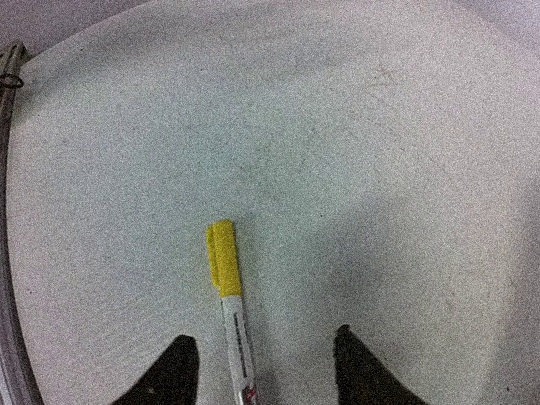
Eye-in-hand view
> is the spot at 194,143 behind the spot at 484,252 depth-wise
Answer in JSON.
{"result": true}
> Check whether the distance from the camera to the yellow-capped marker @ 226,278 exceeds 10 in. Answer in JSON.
{"result": false}
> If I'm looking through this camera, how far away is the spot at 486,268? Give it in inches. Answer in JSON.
{"result_in": 5.6}
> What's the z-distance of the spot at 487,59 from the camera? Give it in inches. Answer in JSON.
{"result_in": 10.4}
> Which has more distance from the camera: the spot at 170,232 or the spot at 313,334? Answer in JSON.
{"result": "spot at 170,232"}
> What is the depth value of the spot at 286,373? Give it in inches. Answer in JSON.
{"result_in": 4.9}
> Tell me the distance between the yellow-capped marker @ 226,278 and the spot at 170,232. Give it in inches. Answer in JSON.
{"result_in": 1.8}
